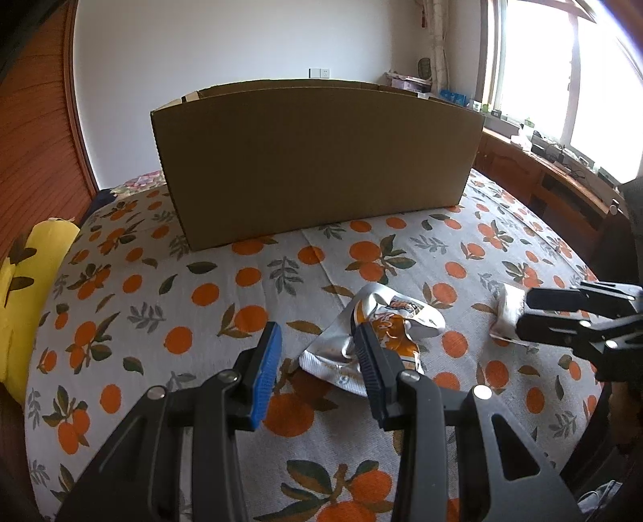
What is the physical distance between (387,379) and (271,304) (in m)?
0.10

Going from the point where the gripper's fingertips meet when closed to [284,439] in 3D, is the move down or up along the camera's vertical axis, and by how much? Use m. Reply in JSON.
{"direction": "down", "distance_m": 0.050}

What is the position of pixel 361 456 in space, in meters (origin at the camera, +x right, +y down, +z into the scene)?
(0.020, 0.092, 0.092)

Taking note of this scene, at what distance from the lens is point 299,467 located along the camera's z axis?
87 mm

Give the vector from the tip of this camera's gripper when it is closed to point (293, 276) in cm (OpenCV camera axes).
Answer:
(-1.8, -2.7, 4.6)

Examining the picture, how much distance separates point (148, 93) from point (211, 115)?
1916 millimetres

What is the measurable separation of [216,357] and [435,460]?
124 millimetres

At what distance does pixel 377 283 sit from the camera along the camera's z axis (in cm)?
17.0

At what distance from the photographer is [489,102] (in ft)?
4.06

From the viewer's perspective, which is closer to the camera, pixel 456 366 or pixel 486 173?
pixel 456 366

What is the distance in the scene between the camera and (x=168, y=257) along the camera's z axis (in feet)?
0.61

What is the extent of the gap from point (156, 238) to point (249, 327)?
0.15m

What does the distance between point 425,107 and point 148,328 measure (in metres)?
0.27

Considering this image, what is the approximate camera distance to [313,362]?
12.5 cm

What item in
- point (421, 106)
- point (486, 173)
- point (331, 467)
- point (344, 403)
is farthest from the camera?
point (486, 173)

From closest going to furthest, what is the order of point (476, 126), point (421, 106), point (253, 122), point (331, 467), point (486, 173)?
point (331, 467)
point (253, 122)
point (421, 106)
point (476, 126)
point (486, 173)

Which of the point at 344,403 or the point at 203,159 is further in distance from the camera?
the point at 203,159

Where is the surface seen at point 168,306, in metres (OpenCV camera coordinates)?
(-0.108, 0.029, 0.151)

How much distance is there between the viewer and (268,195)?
0.590ft

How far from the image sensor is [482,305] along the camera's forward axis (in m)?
0.16

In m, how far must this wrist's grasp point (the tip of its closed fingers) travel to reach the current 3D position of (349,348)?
0.02

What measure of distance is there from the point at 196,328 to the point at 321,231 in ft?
0.43

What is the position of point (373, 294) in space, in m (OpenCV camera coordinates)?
(0.035, 0.018, 0.158)

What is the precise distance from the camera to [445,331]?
145 mm

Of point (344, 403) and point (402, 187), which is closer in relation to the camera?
point (344, 403)

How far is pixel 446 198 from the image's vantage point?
251 millimetres

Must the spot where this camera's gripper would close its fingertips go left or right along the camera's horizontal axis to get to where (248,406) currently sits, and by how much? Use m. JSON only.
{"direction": "left", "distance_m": 0.022}
